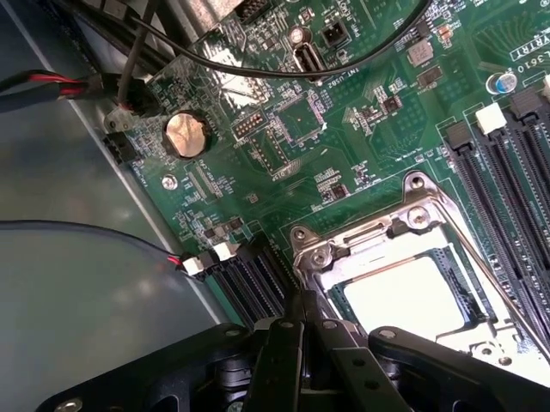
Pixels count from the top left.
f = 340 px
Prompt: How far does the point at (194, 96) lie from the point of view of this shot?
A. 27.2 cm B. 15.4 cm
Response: B.

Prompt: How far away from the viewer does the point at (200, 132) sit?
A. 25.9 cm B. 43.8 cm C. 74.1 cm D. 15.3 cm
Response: D.

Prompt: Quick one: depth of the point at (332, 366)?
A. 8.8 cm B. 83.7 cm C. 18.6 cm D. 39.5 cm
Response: A.

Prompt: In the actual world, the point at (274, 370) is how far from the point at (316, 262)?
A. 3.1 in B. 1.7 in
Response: A.

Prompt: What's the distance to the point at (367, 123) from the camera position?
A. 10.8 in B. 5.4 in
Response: B.

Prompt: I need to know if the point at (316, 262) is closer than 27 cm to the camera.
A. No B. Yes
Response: B.

